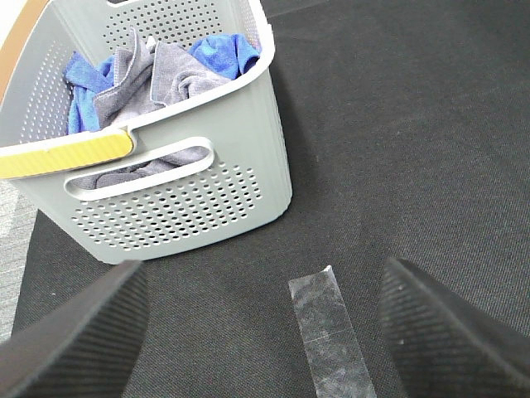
For alignment with the bright blue cloth located at (219, 50), the direction of travel is left.
In the photo, the towel located at (158, 79) is found to the left of the gripper.
The along-axis distance from the fingertips to the bright blue cloth located at (219, 50) works out to 0.436 metres.
Pointing the TCP at the bright blue cloth located at (219, 50) means moving it in the image up.
Compared with the fingertips, the yellow strip located at (67, 157) sits off to the side by 0.139 metres left.
